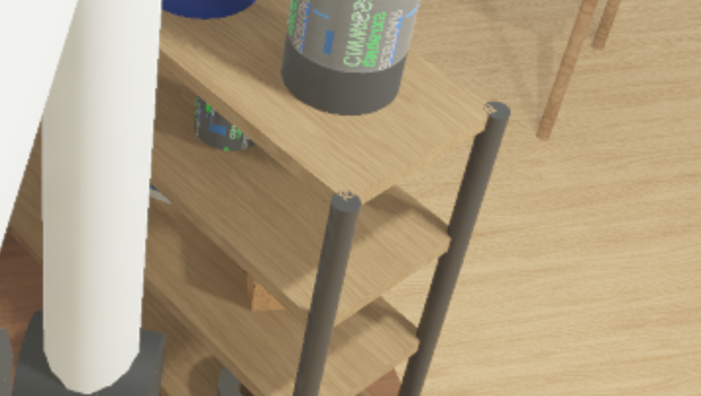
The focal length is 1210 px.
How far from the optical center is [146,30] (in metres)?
0.698

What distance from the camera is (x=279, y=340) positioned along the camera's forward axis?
3.459 ft

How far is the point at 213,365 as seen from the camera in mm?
1185

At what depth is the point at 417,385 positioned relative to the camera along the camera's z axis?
1.119m

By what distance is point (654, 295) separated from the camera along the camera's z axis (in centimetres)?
241.5

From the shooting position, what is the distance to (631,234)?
2.521m
